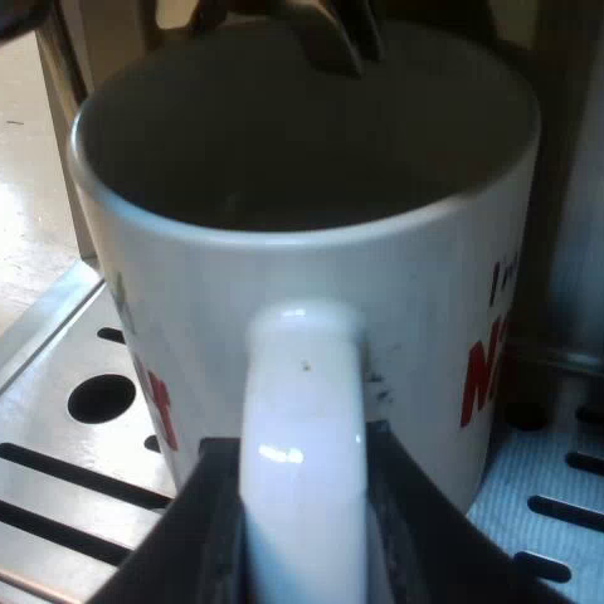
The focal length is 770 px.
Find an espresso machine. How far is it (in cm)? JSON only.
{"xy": [27, 485], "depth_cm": 19.5}
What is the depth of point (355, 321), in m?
0.118
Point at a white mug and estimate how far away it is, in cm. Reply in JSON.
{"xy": [278, 313], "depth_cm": 11.8}
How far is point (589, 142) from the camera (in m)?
0.171
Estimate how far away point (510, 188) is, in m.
0.121
